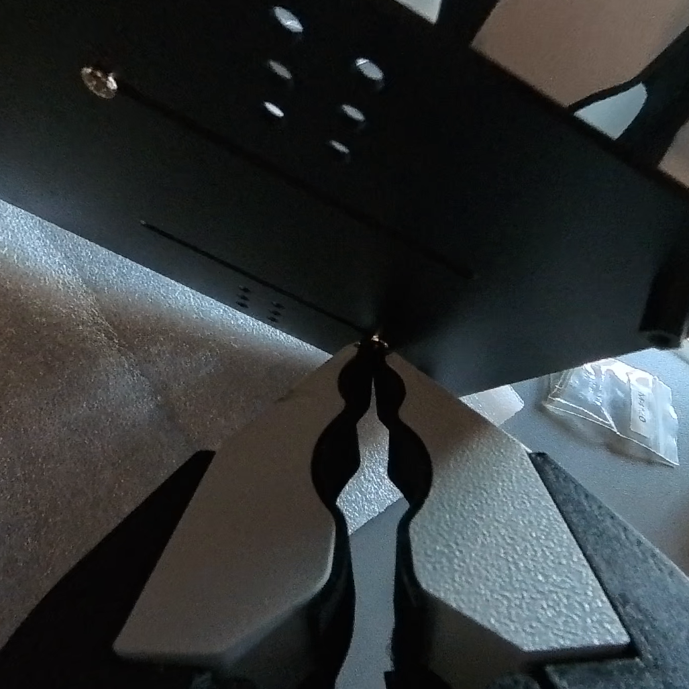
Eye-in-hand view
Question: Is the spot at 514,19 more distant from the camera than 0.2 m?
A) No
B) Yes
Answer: A) No

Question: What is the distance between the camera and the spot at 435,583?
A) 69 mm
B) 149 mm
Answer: A) 69 mm

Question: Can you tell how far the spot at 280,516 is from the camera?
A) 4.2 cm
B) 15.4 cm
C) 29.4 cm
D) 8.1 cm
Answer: D) 8.1 cm

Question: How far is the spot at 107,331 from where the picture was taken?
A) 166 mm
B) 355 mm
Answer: A) 166 mm

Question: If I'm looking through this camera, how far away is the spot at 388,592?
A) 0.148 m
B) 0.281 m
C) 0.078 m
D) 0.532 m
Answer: A) 0.148 m

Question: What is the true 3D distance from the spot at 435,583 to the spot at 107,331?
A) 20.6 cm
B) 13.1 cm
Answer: B) 13.1 cm

